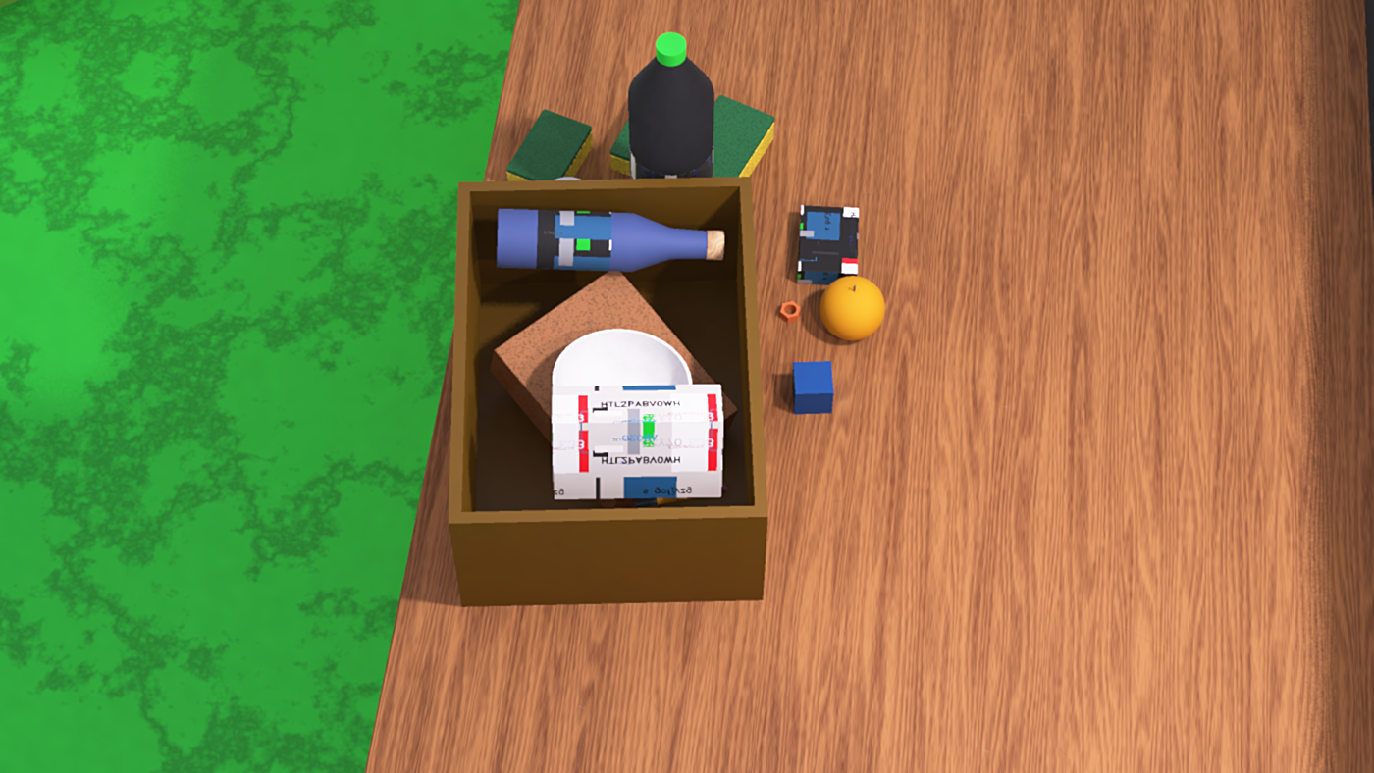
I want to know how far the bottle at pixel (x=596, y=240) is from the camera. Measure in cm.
250
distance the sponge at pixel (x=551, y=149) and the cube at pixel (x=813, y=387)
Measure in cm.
42
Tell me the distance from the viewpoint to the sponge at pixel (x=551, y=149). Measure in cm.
272
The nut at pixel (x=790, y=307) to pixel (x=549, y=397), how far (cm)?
31
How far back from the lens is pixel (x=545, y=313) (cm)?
265
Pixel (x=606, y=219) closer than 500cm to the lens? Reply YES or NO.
YES.
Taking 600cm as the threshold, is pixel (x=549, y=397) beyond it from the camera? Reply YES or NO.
NO.
